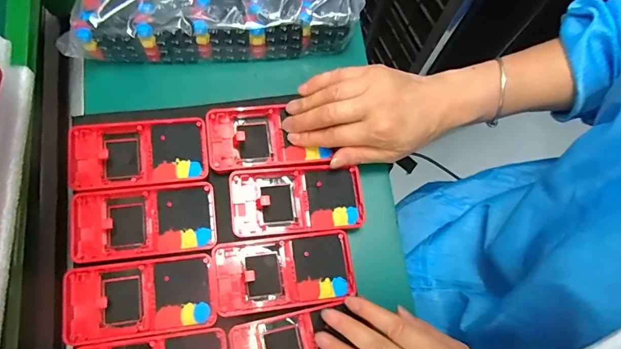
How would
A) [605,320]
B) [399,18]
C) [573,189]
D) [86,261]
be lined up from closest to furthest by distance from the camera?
[605,320]
[573,189]
[86,261]
[399,18]

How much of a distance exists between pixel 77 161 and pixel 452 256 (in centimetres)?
37.6

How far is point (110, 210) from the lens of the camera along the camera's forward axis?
1.133ft

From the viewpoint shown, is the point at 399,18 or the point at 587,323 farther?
the point at 399,18

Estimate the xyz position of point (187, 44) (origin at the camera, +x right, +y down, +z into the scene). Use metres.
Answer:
(-0.123, -0.129, 0.391)

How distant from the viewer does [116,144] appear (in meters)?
0.367

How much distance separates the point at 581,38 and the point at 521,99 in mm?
70

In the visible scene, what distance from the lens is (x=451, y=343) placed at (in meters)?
0.309

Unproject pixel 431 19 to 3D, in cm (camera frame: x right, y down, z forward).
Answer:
(21.0, -26.8, 70.5)

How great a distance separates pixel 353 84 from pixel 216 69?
156 millimetres

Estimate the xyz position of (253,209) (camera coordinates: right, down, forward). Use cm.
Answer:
(-5.3, 3.3, 35.8)

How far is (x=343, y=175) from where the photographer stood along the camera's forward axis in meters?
0.379

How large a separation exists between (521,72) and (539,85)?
2.3 cm

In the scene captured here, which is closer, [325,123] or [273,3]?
[325,123]

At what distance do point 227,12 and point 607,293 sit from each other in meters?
0.376

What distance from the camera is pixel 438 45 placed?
0.677m

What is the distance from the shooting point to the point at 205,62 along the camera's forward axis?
41.7cm

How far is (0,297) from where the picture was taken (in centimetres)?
20.8

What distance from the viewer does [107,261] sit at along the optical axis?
1.056 ft

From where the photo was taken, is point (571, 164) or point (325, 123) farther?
point (325, 123)

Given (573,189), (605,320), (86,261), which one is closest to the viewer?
(605,320)

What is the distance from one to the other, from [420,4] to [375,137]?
0.483 metres

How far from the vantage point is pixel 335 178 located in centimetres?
37.7
